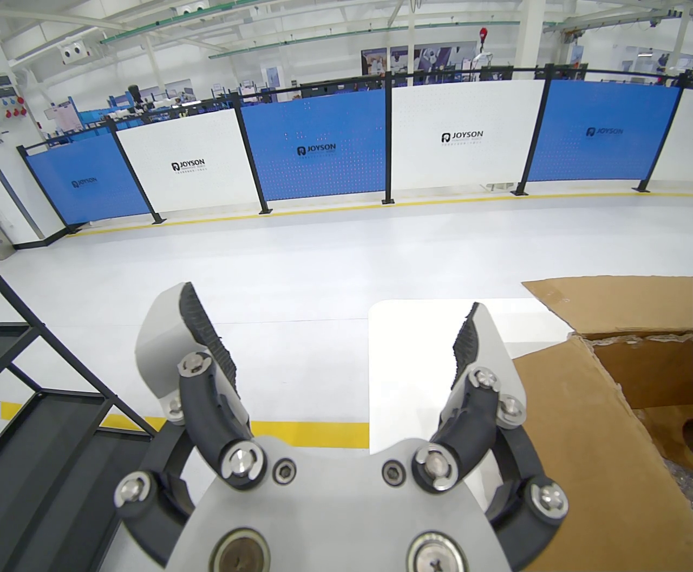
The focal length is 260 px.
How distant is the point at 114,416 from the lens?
1.148m

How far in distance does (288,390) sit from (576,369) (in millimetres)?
1090

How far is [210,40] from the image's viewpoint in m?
4.444

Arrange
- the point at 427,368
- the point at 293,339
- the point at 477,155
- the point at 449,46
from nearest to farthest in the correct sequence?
the point at 427,368, the point at 293,339, the point at 477,155, the point at 449,46

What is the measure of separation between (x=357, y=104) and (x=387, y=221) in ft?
3.504

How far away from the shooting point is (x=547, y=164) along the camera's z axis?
2.494 m

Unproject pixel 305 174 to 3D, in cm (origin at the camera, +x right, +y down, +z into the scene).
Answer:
(-31.5, -120.3, 263.8)

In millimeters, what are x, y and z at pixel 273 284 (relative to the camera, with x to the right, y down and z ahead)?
(-433, -52, 1794)

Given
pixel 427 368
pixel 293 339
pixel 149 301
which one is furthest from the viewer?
pixel 149 301

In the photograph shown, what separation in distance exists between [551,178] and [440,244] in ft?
5.712

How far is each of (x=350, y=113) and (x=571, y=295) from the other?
2571 millimetres

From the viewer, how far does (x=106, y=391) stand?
806mm

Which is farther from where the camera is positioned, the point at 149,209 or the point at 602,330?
the point at 149,209

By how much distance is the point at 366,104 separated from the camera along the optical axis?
7.417 feet

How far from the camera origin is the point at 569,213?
2.254m

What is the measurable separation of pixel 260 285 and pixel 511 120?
2.690m

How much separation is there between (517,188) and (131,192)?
4.237m

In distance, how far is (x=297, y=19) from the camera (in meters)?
4.243

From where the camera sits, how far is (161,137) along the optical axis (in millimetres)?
2443

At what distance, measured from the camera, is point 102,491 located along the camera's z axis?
875mm

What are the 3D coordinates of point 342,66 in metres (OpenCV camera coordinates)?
(0.120, -4.186, 4.633)

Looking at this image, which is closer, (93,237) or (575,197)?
(575,197)

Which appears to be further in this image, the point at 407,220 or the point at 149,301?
the point at 407,220
